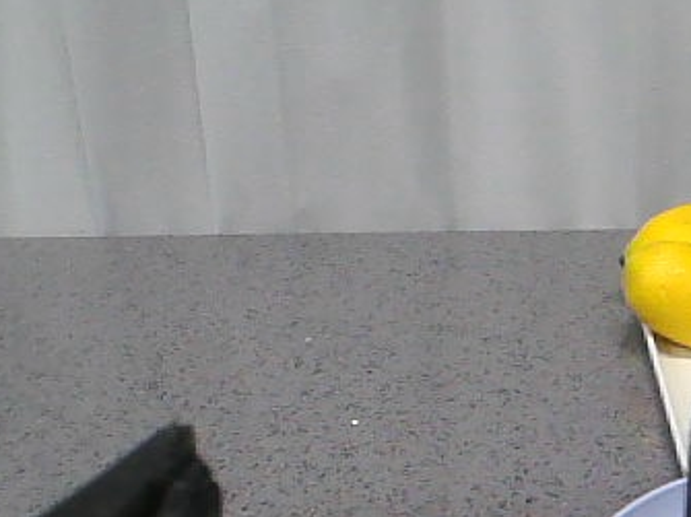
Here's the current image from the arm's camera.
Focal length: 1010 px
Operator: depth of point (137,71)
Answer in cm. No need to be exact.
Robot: Somewhere near 76 centimeters.
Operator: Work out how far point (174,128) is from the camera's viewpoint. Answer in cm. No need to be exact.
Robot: Depth: 77 centimeters.
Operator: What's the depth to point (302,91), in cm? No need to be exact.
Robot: 75 centimeters, roughly.
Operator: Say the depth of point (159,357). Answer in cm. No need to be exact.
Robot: The depth is 62 centimeters.
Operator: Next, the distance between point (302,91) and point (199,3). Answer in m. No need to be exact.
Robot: Just about 0.09 meters.
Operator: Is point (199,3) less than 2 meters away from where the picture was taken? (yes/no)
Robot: Yes.
